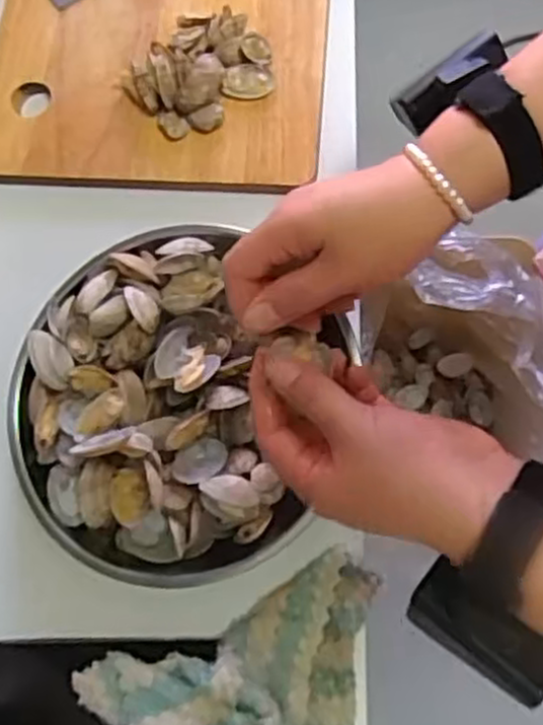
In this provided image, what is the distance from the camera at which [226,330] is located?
502 millimetres

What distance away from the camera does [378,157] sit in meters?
1.79

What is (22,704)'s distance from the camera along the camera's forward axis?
63.7cm

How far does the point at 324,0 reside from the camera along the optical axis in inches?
21.32

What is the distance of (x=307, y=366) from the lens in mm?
399

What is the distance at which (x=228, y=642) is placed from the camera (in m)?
0.48

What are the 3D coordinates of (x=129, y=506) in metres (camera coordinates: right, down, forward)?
(-0.078, 0.074, 0.464)

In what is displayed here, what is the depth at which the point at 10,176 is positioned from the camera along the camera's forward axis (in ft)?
1.82

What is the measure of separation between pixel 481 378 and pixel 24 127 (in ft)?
1.59

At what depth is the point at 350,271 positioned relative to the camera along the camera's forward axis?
0.36m

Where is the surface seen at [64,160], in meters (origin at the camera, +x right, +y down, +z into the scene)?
(-0.151, -0.152, 0.546)

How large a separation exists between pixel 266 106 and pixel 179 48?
0.08m

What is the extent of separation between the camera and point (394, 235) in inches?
14.11

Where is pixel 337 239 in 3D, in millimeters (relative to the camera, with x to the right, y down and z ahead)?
(33, -63, 359)
